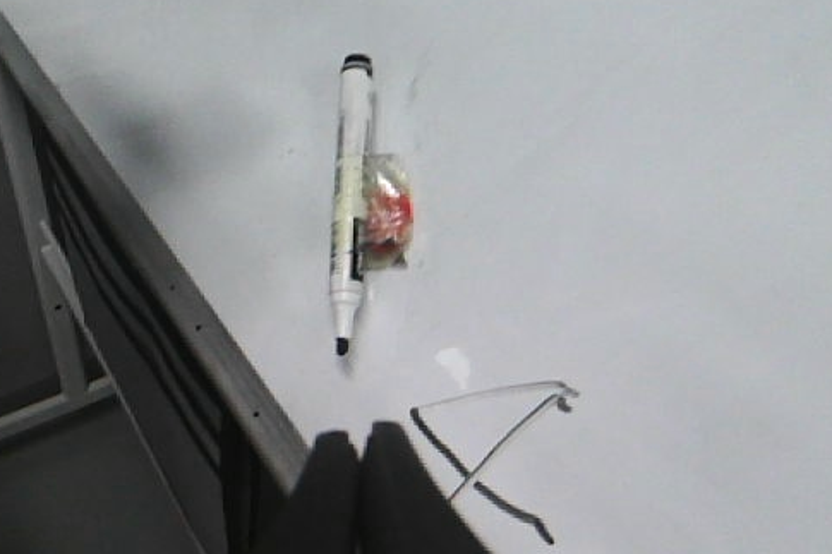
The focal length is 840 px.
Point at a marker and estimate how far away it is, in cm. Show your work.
Pixel: (355, 78)
Endpoints: (342, 354), (359, 56)
Size in the image = √((359 − 342)² + (354 − 56)²) = 298 px
Physical size ≈ 14.3 cm
Distance = focal length × physical size ÷ size in the image = 840 × 14.3 ÷ 298 = 40.3 cm
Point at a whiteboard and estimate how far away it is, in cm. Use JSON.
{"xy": [642, 69], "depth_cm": 33.8}
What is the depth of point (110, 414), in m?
1.478
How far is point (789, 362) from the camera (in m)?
0.274
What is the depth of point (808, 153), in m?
0.291
